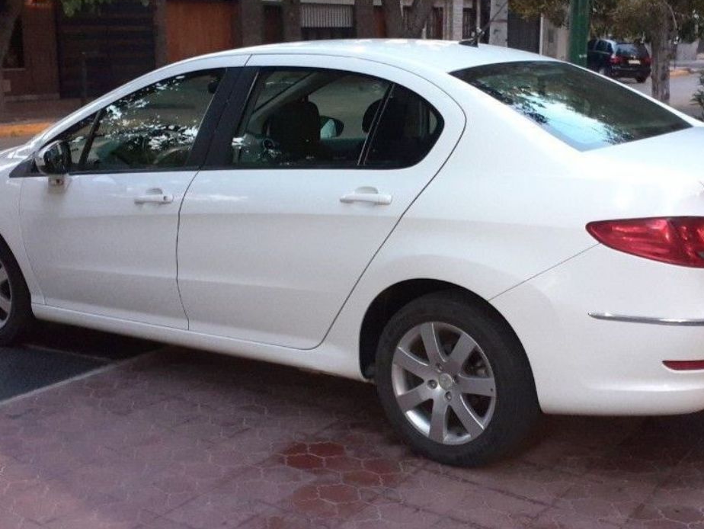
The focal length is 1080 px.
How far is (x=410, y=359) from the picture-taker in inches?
170

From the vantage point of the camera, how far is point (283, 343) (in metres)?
4.73

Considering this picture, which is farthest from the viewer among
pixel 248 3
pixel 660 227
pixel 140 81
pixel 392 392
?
pixel 248 3

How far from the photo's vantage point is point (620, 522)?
12.7ft

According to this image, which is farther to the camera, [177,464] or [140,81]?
[140,81]

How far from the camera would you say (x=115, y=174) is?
525 centimetres

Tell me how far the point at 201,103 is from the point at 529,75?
153cm

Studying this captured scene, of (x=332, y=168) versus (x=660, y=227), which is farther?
(x=332, y=168)

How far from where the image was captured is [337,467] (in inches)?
173

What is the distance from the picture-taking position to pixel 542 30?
35709 millimetres

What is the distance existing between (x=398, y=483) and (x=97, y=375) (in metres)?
2.02

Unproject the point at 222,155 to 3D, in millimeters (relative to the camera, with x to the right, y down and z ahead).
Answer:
(-586, -494, 4896)

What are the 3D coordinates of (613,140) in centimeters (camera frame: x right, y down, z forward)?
(106, -50, 432)

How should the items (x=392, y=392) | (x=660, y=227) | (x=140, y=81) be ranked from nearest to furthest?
(x=660, y=227) < (x=392, y=392) < (x=140, y=81)

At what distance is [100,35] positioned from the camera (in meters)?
25.7

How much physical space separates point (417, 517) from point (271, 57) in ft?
7.20

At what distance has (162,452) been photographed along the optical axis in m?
4.57

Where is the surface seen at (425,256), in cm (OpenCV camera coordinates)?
(28, -3, 415)

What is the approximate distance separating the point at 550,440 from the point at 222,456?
139 centimetres

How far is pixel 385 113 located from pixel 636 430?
1.76 meters

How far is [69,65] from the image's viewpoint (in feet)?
82.8

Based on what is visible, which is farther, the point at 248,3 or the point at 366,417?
the point at 248,3

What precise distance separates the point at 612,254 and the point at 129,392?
8.58 feet
